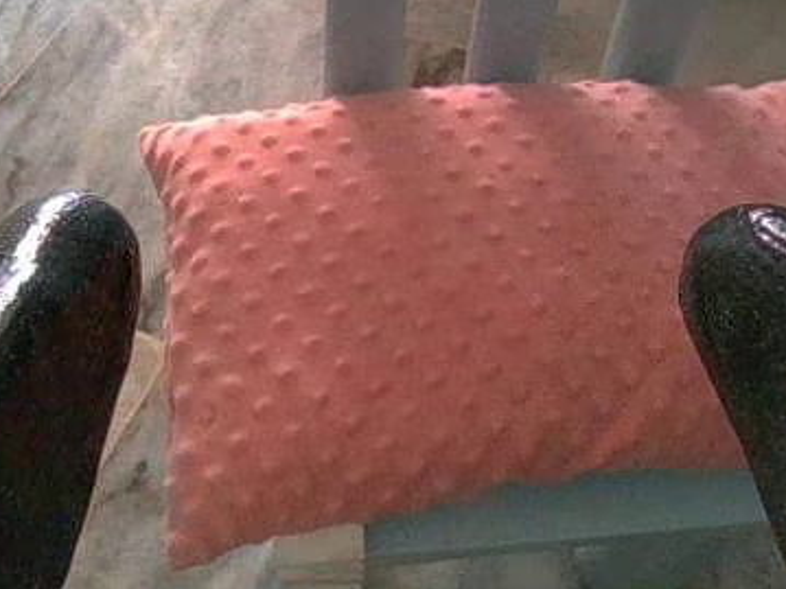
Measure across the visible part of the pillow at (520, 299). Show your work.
Physical size ≈ 21.9 cm
Endpoints: (490, 86), (547, 478)
Apparent size = √((547 − 490)² + (478 − 86)²) = 396 px
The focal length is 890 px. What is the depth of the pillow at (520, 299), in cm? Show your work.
Distance = focal length × physical size ÷ apparent size = 890 × 21.9 ÷ 396 = 49.2 cm
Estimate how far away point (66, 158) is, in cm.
90.1
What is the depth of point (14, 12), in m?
0.983
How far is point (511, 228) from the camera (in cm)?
46.8
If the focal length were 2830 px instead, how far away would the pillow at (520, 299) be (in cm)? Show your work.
Distance = focal length × physical size ÷ apparent size = 2830 × 21.9 ÷ 396 = 156.5 cm
